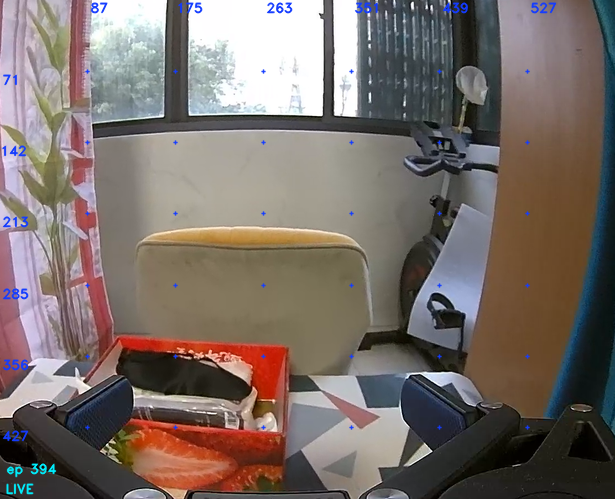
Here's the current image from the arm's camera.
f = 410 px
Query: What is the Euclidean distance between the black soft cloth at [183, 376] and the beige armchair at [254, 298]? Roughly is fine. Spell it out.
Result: one hundred eighty-seven millimetres
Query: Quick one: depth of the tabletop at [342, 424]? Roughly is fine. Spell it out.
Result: six hundred seventy-six millimetres
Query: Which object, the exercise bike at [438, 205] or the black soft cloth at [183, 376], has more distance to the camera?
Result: the exercise bike
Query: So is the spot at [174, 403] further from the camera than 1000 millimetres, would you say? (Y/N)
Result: N
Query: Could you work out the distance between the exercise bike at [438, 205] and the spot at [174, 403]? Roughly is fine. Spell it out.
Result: one thousand four hundred twenty-three millimetres
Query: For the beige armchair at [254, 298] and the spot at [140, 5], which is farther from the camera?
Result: the spot at [140, 5]
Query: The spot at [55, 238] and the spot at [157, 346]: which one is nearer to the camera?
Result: the spot at [157, 346]
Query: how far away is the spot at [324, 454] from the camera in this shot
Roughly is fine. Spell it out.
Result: six hundred five millimetres
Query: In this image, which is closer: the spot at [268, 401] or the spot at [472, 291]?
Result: the spot at [268, 401]
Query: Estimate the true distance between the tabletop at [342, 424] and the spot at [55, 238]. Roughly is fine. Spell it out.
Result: seven hundred eighty-four millimetres
